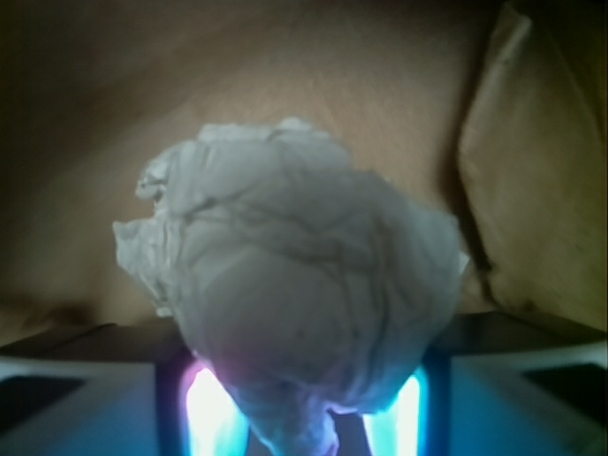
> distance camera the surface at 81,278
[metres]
0.072 metres
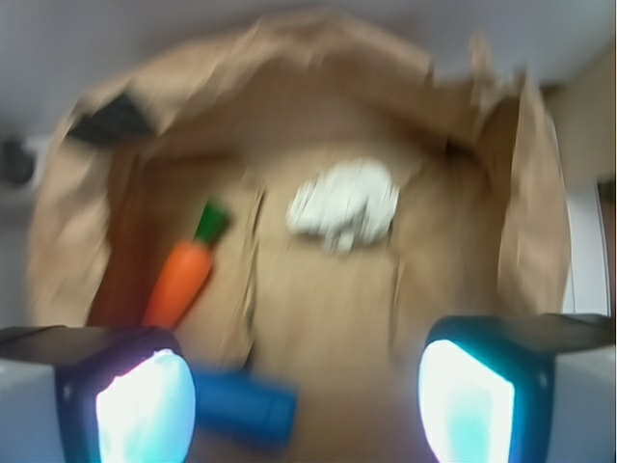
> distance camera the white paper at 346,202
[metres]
0.194 metres
